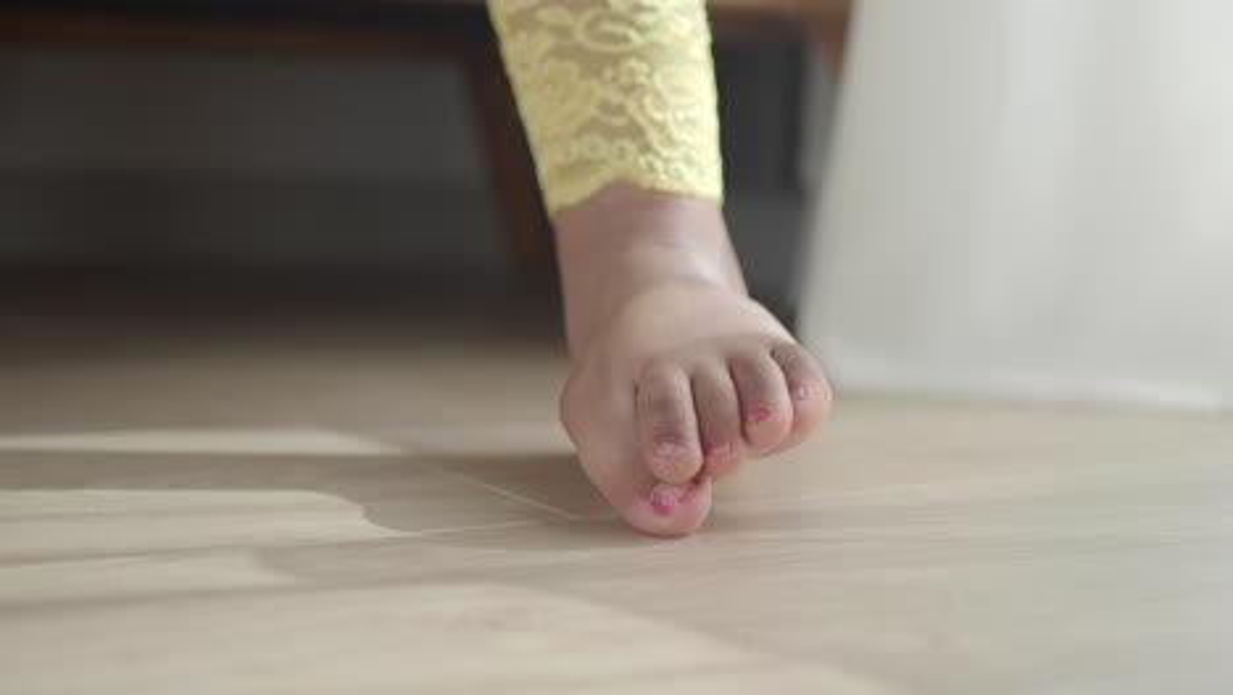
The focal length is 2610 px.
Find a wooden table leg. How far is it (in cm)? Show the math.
Pixel: (512, 169)
Edges: (480, 51), (541, 280)
Apparent size = sqrt((541 - 480)^2 + (280 - 51)^2) = 237 px
Real size ≈ 12.0 cm
Distance = focal length * real size / apparent size = 2610 * 12.0 / 237 = 132.2 cm
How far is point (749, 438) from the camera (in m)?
0.591
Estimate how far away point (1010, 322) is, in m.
0.791
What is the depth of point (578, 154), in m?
0.670
